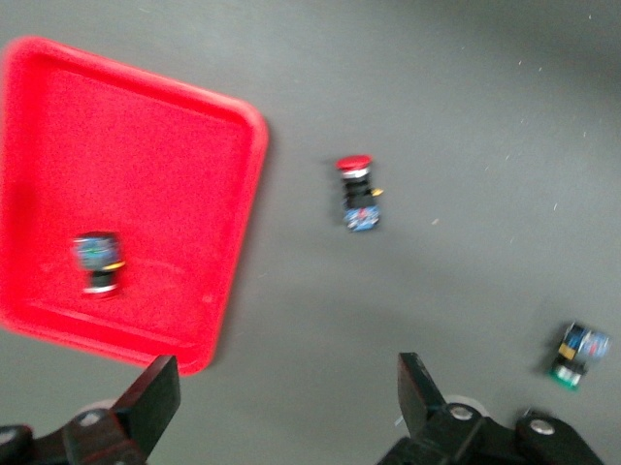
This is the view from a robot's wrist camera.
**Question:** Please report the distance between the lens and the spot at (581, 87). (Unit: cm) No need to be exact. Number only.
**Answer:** 39

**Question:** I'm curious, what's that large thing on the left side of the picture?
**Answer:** It is a shallow red tray with rounded corners.

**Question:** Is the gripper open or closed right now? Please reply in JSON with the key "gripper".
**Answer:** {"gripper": "open"}

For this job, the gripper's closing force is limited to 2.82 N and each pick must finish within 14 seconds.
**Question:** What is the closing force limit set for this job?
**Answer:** The closing force is limited to 2.82 N.

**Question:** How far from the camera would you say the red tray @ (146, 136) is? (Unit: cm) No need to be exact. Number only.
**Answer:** 40

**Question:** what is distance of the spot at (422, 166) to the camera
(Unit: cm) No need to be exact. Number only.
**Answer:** 41

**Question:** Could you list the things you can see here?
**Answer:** I can see a red tray, three small button-like parts with blue sections, two black gripper fingers and a grey surface.

